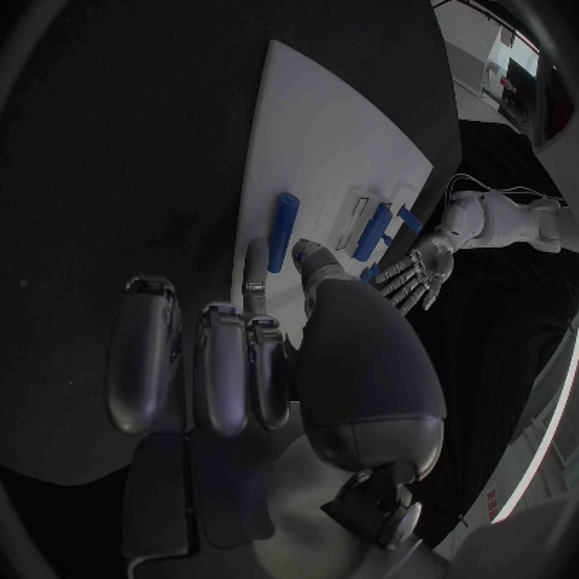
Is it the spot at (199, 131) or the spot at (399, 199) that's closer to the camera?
The spot at (199, 131) is closer.
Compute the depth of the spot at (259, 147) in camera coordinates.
That's 9.5 cm.
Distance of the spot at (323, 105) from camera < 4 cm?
no
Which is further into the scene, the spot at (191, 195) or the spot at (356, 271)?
The spot at (356, 271) sits farther back.
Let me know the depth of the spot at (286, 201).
Estimated at 11.8 cm.
